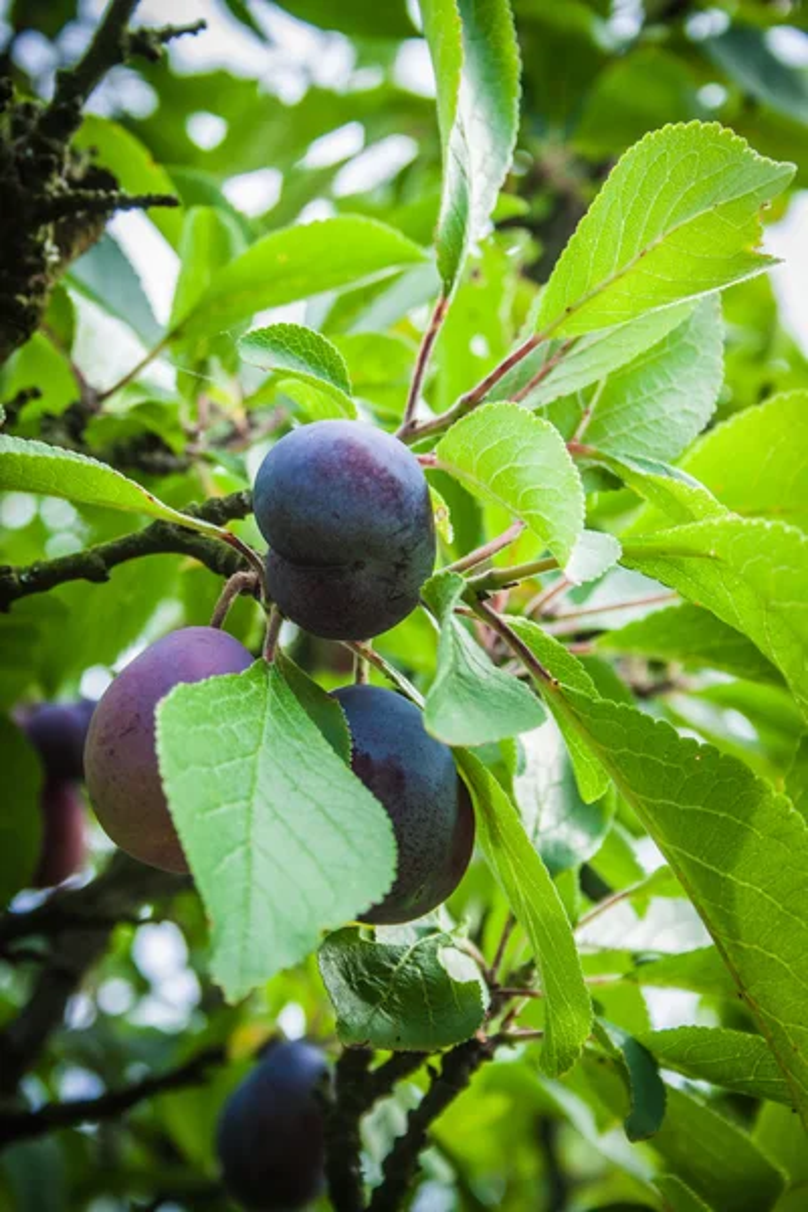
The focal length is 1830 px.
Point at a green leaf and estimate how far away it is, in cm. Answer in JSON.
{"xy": [267, 823], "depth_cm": 31.8}
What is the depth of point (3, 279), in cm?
45.7
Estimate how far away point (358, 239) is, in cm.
47.6
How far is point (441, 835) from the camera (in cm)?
35.8
